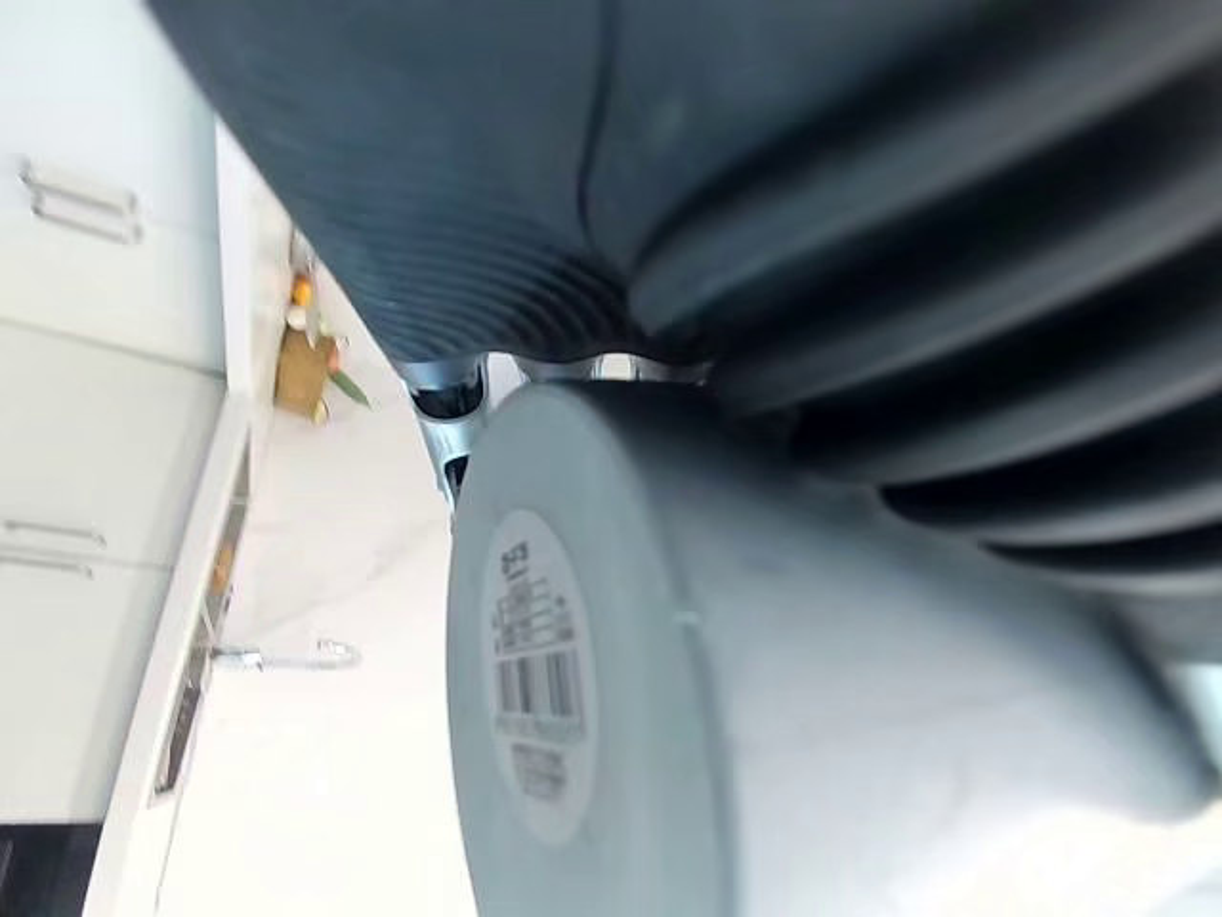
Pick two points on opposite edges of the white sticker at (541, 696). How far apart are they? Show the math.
Actual size: about 4.3 cm
Edge pixels: (524, 510), (555, 843)
Size in pixels = sqrt((555 - 524)^2 + (843 - 510)^2) = 334 px
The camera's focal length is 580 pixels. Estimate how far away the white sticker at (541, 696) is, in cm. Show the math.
Depth = focal length * actual size / size in pixels = 580 * 4.3 / 334 = 7.5 cm
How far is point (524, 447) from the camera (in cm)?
7.8
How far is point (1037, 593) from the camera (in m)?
0.06
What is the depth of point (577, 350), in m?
0.09
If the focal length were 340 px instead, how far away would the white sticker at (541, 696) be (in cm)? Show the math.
Depth = focal length * actual size / size in pixels = 340 * 4.3 / 334 = 4.4 cm
